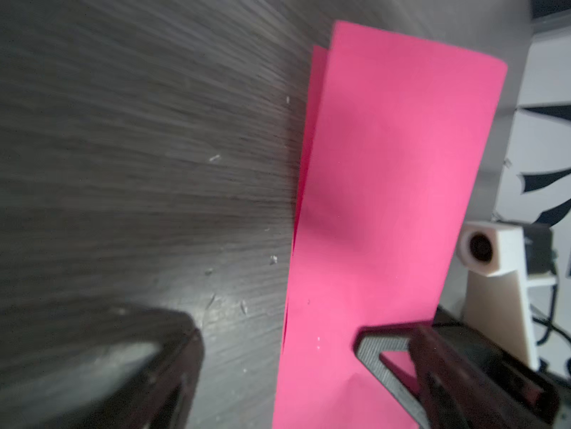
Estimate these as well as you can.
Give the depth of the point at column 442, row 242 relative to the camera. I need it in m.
around 0.130 m

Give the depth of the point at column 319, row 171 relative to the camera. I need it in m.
around 0.118 m

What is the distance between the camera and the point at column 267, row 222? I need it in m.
around 0.113 m

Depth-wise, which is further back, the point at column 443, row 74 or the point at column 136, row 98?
the point at column 443, row 74

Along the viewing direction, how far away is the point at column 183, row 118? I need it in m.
around 0.082 m

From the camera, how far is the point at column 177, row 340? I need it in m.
around 0.089 m

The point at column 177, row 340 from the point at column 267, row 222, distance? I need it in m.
around 0.054 m

